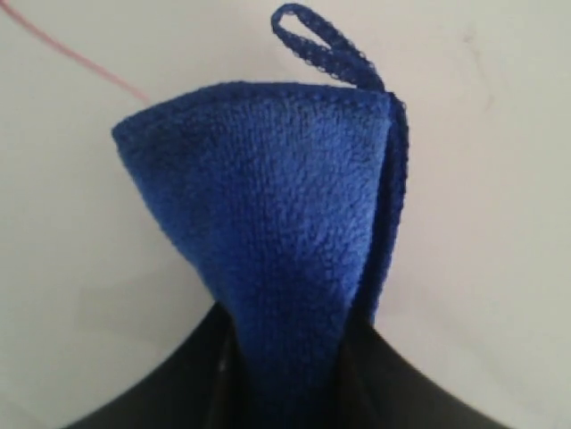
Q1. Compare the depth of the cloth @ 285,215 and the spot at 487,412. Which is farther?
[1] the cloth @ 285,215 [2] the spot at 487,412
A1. [2] the spot at 487,412

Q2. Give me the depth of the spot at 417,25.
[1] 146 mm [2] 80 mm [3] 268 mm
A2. [1] 146 mm

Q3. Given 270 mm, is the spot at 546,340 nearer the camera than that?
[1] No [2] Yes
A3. [2] Yes

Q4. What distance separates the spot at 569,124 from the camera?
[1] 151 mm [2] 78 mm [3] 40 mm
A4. [1] 151 mm

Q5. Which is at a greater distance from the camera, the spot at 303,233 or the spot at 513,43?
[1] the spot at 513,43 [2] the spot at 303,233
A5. [1] the spot at 513,43

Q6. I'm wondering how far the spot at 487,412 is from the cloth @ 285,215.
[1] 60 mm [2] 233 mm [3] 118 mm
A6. [3] 118 mm

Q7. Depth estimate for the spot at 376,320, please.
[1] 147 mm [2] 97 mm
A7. [1] 147 mm

